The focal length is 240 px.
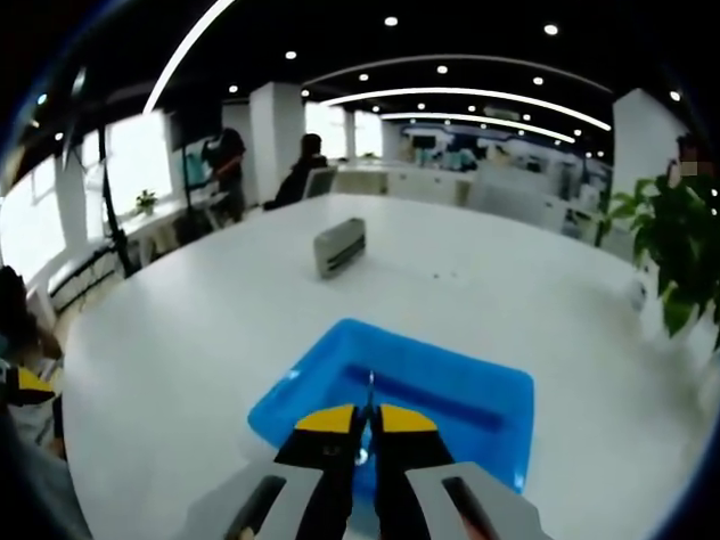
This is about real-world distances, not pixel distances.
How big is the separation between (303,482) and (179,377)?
25.0cm

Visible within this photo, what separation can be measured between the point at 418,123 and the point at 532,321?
5793 mm

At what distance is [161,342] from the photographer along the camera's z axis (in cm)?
24.0

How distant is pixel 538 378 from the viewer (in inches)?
7.16

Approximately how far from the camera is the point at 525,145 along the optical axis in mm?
3476

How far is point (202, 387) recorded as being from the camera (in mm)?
187

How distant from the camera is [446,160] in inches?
165.64

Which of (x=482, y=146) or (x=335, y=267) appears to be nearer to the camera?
(x=335, y=267)

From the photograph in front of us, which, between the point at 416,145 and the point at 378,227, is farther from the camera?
the point at 416,145

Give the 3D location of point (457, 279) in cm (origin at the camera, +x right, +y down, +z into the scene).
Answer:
(15.7, 1.4, 36.6)

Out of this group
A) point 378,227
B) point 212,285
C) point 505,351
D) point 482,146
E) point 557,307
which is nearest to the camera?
point 505,351

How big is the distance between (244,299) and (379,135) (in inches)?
234.65

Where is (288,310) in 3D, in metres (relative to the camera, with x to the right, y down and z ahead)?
(-0.095, 0.053, 0.308)

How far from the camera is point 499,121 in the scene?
3.692m

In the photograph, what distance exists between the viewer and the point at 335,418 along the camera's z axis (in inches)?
3.22

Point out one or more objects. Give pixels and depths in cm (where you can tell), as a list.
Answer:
- potted plant (669,253)
- tweezers (369,395)
- grey block (340,246): 37.6 cm
- container (464,400): 16.6 cm

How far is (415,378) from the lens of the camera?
0.607ft

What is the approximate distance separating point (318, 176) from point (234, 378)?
153.2cm
